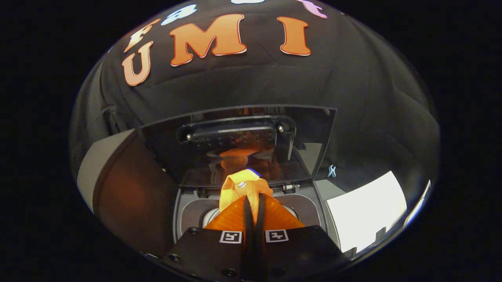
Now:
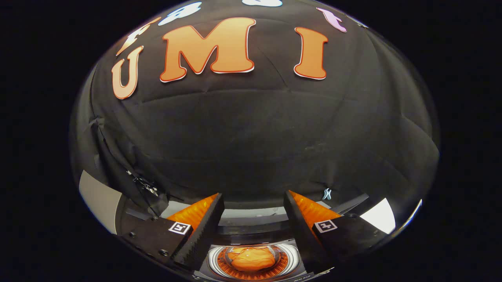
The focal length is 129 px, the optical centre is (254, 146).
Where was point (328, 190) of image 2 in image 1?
[332, 167]
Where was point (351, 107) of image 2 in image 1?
[341, 79]
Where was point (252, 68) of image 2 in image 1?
[245, 49]
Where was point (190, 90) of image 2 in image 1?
[196, 70]
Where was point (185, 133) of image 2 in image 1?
[193, 106]
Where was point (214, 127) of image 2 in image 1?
[218, 98]
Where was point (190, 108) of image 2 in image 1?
[197, 84]
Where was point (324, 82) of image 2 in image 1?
[309, 58]
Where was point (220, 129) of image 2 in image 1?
[223, 100]
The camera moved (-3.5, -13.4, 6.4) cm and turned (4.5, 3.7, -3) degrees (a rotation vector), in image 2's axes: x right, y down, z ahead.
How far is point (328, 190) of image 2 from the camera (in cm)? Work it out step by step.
Same point in image 1: (332, 167)
Lens distortion: too large to triangulate
Depth ≈ 99.9 cm
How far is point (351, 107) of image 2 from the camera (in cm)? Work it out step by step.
Same point in image 1: (341, 79)
Lens distortion: too large to triangulate
Depth ≈ 51.2 cm
